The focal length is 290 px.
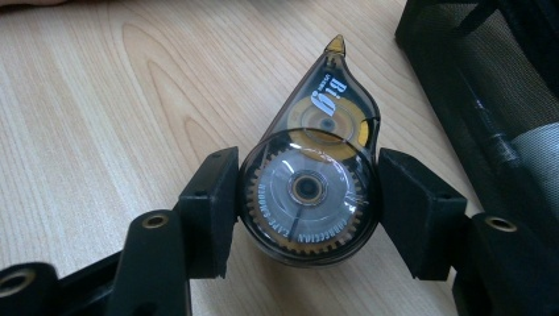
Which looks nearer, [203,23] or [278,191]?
[278,191]

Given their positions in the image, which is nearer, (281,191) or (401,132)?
(281,191)

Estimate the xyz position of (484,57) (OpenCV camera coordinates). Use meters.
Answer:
(0.136, -0.067, 0.189)

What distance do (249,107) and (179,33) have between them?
0.07m

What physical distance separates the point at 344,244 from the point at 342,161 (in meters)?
0.03

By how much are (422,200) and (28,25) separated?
0.24 meters

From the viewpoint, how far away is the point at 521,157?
14.5 cm

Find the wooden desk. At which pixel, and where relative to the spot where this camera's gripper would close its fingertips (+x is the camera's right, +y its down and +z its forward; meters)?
(99, 119), offset (-0.105, -0.027, 0.041)

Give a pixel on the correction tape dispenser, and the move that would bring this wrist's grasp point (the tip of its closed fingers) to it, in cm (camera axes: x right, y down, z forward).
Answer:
(310, 178), offset (0.1, 0.0, -2.5)

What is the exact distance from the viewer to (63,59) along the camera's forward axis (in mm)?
170

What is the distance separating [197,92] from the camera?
16.5cm

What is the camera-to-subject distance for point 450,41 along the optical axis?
7.50 inches

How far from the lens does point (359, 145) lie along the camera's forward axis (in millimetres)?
95

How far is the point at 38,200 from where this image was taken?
0.13 m

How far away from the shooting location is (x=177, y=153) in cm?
14.7

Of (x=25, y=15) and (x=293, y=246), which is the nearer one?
(x=293, y=246)

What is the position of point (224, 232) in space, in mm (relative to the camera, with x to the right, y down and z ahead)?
(-15, 21, 81)

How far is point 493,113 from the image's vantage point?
163 mm

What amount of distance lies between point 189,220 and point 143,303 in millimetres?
26
